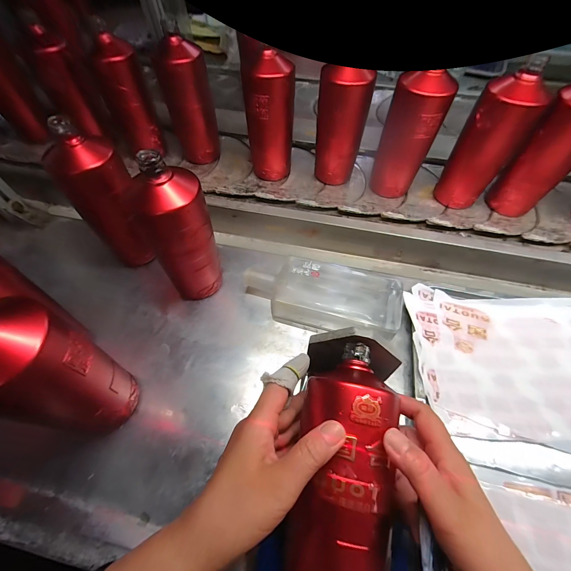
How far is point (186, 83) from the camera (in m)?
0.492
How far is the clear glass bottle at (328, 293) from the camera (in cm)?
40.6
